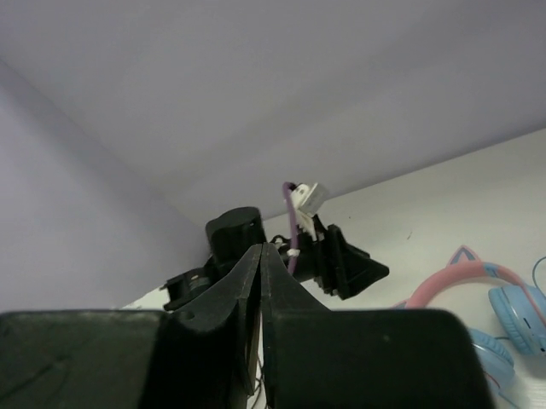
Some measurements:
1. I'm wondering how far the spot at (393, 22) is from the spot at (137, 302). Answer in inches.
about 23.3 in
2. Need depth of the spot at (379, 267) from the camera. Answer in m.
about 0.455 m
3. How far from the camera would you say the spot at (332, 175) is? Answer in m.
about 0.851 m
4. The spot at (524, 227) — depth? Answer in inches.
about 20.3 in
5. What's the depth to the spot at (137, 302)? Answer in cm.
about 42.0 cm
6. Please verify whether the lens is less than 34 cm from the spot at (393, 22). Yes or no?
no
